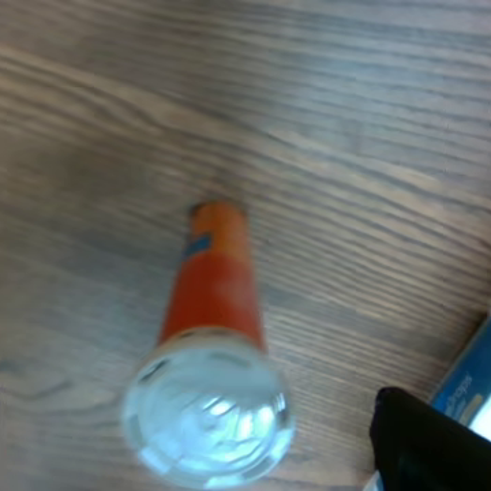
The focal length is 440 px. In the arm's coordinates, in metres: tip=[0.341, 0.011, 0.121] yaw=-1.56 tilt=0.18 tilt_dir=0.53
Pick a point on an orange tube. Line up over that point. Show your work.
Orange tube: pixel (210, 278)
Spot straight below the gripper: (179, 404)
Offset right in the image ≈ 0.005 m
Offset up in the image ≈ 0.015 m
Image right, in the arm's axes = (cos(yaw), sin(yaw)) = (cos(-1.56), sin(-1.56)) = (0.011, -1.000)
Image up, in the arm's axes = (-sin(yaw), cos(yaw)) = (1.000, 0.011)
Move = offset right × image right + offset up × image up = 0.005 × (0.011, -1.000) + 0.015 × (1.000, 0.011) = (0.015, -0.005) m
Target = tip + move = (0.341, 0.011) + (0.015, -0.005) = (0.356, 0.006) m
Length of the move = √(0.015² + (-0.005)²) = 0.016 m
Lined up before the move (within 0.02 m)? 0.016 < 0.02, so yes
